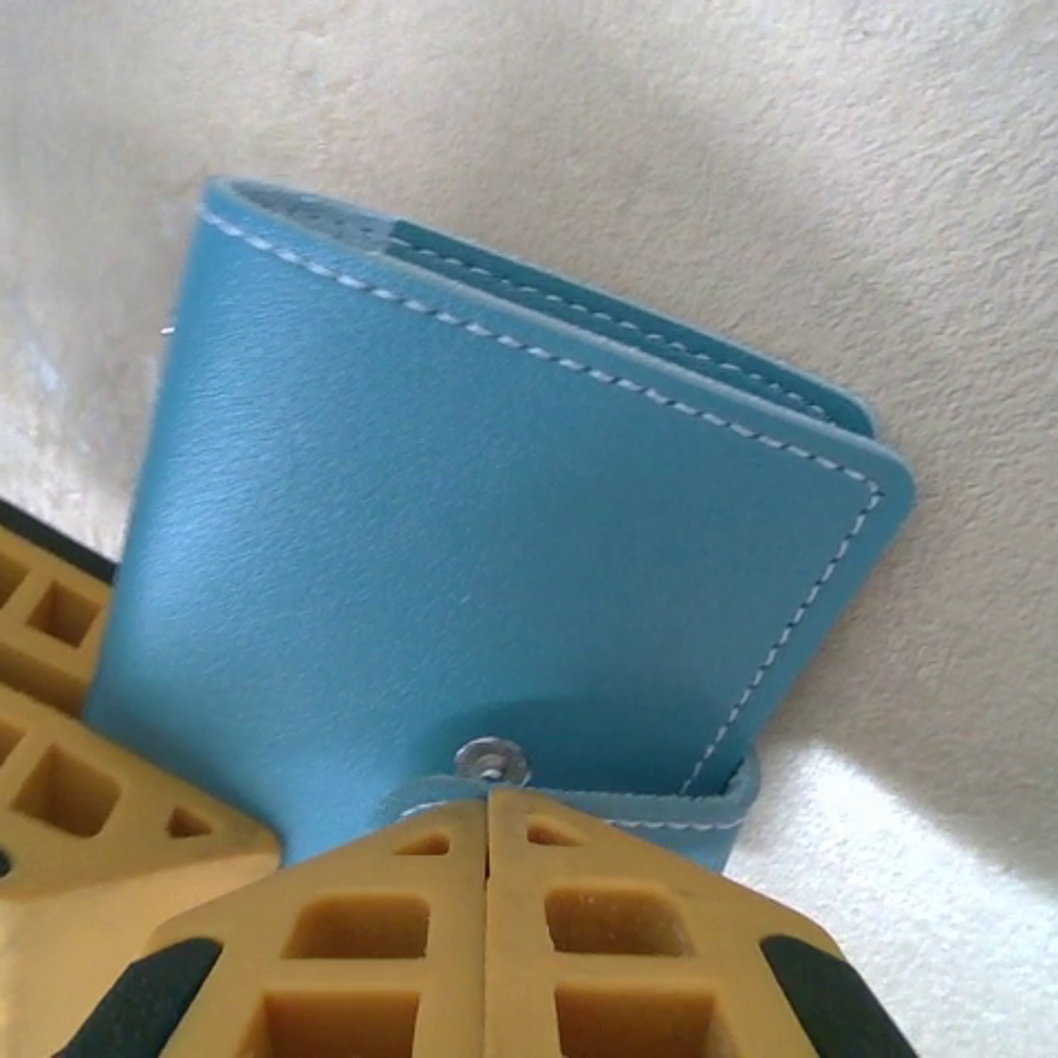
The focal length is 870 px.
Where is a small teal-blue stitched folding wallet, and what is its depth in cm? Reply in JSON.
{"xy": [463, 497], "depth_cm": 8.6}
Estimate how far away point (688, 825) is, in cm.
9.4
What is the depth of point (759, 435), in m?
0.082
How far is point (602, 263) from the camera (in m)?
0.107
